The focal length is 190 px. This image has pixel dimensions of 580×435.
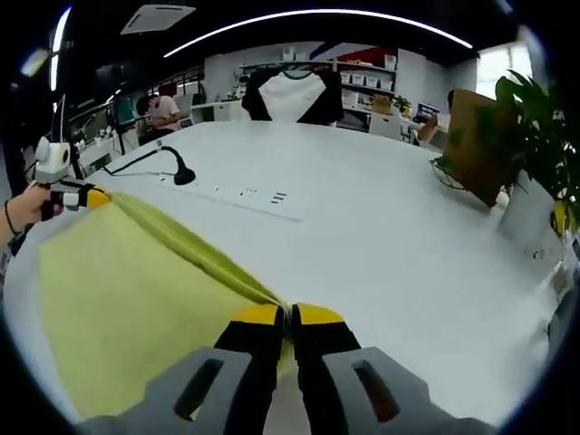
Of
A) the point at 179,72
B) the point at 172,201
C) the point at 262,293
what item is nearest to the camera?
the point at 262,293

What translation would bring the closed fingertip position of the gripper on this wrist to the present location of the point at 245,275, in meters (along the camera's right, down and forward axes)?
(-0.043, -0.012, 0.008)

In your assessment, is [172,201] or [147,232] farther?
[172,201]

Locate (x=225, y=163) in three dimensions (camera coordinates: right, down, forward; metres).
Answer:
(-0.116, -0.100, 0.336)

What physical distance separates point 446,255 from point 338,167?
0.234 m

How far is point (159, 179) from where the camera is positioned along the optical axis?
0.962 feet

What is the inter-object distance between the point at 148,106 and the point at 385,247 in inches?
104.60

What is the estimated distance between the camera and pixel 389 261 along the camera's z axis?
0.155 meters

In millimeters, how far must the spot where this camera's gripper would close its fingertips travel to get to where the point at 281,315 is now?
36

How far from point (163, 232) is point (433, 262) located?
0.918ft

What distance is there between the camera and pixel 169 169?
1.085ft

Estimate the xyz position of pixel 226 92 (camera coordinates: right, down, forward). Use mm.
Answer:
(-1872, -3796, 4742)

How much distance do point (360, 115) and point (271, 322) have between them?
4.537m

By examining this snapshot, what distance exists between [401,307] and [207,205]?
23.4 cm

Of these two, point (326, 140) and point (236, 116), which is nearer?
point (326, 140)

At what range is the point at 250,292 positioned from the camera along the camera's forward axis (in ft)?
0.414

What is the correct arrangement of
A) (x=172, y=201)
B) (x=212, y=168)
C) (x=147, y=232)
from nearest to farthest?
(x=147, y=232) < (x=172, y=201) < (x=212, y=168)

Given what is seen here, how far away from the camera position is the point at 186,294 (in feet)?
0.413

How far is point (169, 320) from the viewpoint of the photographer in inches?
4.22

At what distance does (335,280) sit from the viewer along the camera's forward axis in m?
0.142

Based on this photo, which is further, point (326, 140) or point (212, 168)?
point (326, 140)

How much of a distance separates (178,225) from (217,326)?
0.366 ft

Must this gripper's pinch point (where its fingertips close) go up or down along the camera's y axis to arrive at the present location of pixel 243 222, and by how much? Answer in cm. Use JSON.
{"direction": "up", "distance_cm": 4.9}

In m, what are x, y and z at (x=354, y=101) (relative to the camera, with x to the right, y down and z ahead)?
(0.956, -1.645, 2.232)

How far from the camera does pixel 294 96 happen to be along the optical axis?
2.409 feet

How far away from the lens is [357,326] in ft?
0.358

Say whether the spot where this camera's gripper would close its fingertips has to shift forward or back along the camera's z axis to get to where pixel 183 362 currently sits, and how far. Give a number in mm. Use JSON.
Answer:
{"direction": "back", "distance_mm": 81}
